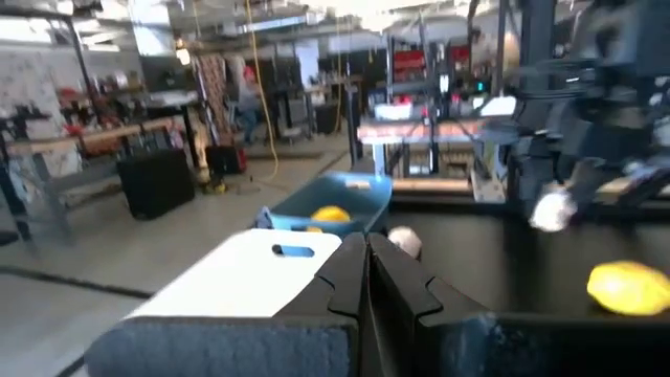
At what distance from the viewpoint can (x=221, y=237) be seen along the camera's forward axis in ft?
8.58

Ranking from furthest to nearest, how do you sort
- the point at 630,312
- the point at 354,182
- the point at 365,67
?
the point at 365,67 → the point at 354,182 → the point at 630,312

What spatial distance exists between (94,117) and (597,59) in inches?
164.52

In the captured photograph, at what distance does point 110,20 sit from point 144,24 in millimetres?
392

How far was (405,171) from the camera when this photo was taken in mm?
2523

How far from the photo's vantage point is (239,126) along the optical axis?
496.3cm

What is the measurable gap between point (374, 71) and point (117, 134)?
3.17 meters

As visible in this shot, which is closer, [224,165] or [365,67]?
[224,165]

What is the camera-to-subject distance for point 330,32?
459.3 cm

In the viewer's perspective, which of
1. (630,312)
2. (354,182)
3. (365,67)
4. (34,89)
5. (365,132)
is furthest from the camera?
(365,67)

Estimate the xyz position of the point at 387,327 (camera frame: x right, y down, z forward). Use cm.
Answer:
(1.2, 3.1, 7.8)

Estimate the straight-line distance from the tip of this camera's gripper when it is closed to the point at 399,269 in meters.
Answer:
0.03

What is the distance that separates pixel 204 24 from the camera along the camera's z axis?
4.62 m

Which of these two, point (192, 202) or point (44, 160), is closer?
point (44, 160)

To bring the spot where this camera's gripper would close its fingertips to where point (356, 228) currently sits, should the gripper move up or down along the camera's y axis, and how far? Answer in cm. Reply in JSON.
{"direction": "down", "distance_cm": 2.9}

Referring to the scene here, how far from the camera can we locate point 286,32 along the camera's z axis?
183.43 inches

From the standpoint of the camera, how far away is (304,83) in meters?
4.86

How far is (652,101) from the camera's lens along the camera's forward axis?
0.868 ft

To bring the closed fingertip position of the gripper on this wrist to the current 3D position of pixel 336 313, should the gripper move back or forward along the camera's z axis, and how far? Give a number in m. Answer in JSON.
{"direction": "back", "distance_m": 0.051}

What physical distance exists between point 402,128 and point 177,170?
256.3cm

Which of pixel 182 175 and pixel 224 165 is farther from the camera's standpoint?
pixel 224 165

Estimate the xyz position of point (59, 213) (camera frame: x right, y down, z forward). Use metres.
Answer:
(-2.277, 0.179, 2.745)

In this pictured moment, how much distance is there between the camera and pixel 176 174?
10.976 feet

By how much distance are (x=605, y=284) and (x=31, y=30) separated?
4816 millimetres

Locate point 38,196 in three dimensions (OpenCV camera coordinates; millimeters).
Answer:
(-2590, 44, 2904)

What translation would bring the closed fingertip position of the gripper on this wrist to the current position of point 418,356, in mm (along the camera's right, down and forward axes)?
(4, 10, -51)

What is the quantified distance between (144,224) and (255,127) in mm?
2431
